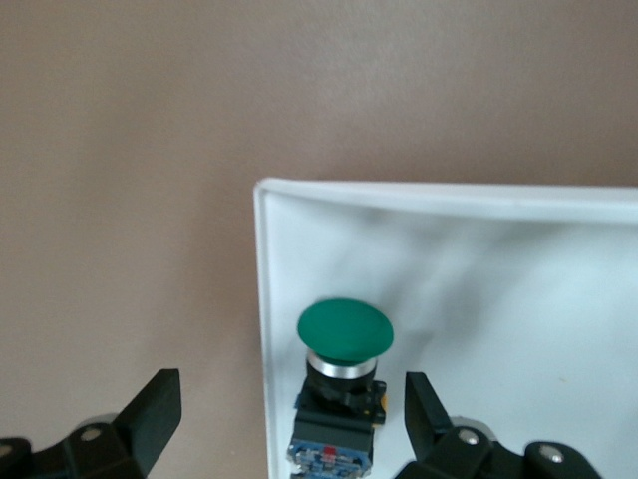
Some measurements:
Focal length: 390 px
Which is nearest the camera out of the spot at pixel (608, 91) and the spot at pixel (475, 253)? spot at pixel (475, 253)
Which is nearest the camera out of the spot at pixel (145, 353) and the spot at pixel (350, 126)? spot at pixel (350, 126)
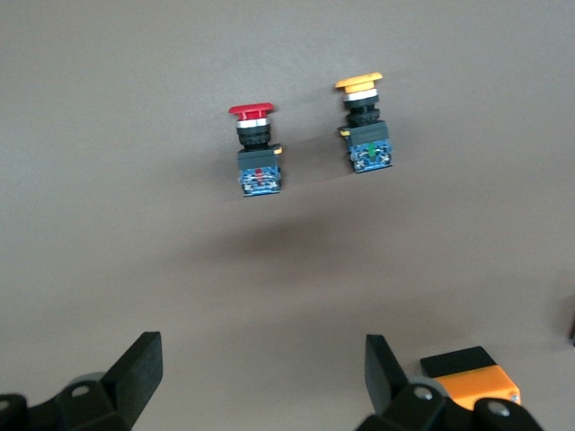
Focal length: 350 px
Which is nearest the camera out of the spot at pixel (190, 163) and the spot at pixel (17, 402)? spot at pixel (17, 402)
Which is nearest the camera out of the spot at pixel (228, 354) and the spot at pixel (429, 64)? spot at pixel (429, 64)
